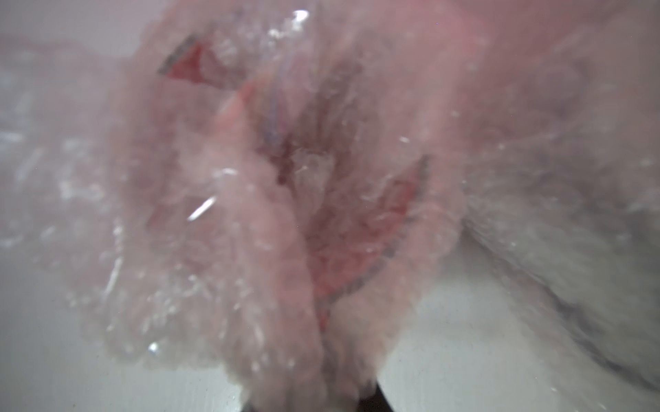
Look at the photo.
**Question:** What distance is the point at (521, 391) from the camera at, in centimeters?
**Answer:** 12.9 centimeters

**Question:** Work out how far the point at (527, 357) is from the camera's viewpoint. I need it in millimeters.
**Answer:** 130 millimeters

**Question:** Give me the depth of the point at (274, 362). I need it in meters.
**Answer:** 0.071 meters

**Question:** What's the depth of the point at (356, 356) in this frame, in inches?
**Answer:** 2.9 inches

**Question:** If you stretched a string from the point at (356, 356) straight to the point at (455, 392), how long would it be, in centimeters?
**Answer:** 10.3 centimeters

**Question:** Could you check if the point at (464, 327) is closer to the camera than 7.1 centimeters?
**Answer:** No

